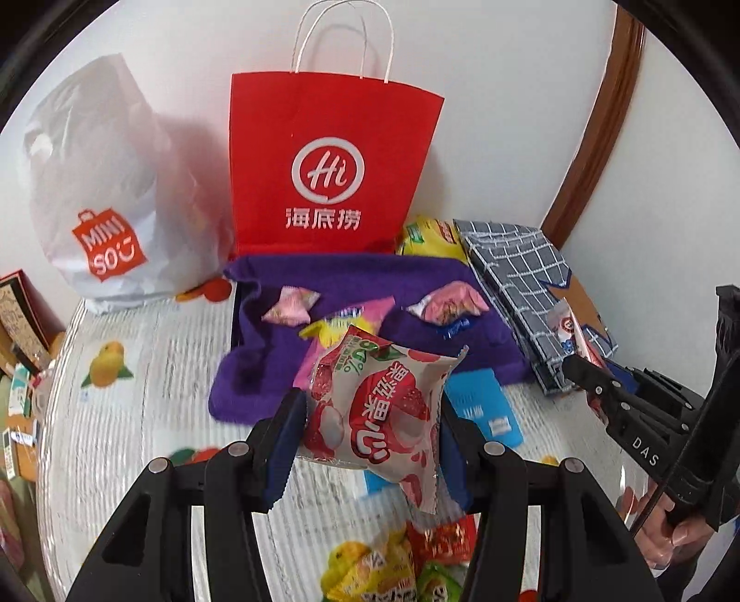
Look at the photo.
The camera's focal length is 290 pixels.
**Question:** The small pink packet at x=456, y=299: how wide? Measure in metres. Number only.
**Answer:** 0.042

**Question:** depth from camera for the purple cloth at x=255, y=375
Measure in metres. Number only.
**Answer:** 0.268

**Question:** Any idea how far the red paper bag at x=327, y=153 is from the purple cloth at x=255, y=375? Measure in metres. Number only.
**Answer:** 0.249

